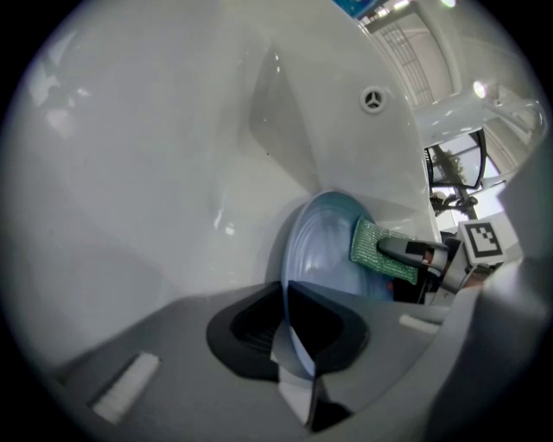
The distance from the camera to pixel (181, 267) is 2.7 inches.
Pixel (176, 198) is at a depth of 2.7 inches.
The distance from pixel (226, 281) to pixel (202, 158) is 3.6 inches.
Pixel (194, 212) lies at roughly 3.0 inches from the camera.
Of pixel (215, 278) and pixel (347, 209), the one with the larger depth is pixel (347, 209).
